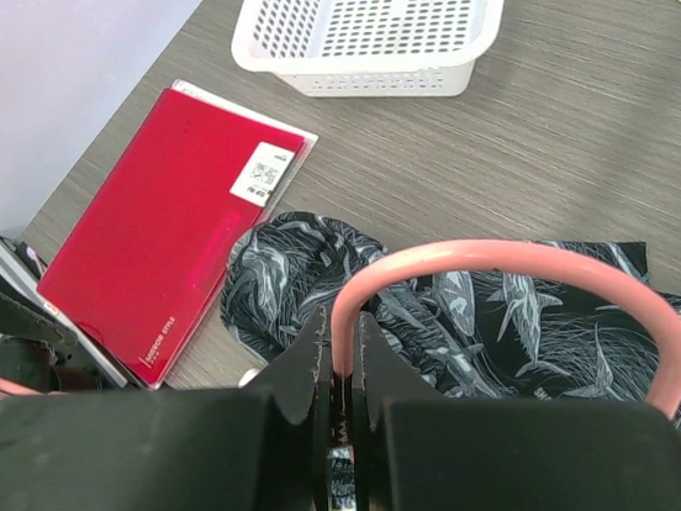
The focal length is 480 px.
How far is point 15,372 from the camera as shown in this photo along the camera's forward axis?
0.42 meters

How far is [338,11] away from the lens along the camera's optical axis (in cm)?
60.1

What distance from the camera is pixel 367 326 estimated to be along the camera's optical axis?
12.0cm

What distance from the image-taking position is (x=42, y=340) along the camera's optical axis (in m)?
0.25

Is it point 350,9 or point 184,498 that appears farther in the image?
point 350,9

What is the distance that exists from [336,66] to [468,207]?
0.601 feet

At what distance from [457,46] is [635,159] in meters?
0.22

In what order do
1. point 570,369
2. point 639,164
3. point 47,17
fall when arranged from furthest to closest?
1. point 47,17
2. point 639,164
3. point 570,369

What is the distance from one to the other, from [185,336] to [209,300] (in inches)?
1.75

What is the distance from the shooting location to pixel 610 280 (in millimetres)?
90

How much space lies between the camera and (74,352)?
0.55m

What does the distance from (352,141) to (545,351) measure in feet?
0.97

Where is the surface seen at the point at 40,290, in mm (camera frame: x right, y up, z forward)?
(-376, -44, 610)

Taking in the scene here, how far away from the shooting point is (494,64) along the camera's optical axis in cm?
51.1

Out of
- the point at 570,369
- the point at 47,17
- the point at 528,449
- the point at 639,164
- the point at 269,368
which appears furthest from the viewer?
the point at 47,17

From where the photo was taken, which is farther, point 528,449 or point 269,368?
point 269,368

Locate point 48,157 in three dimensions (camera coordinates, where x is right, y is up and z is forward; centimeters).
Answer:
(-39.8, 13.4, 66.7)

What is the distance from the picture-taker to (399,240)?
1.585ft

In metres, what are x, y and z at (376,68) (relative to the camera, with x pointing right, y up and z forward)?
(0.032, 0.166, 0.429)

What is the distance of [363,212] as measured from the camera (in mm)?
505

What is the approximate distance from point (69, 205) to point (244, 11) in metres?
0.35

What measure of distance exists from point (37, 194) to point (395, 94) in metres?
0.52
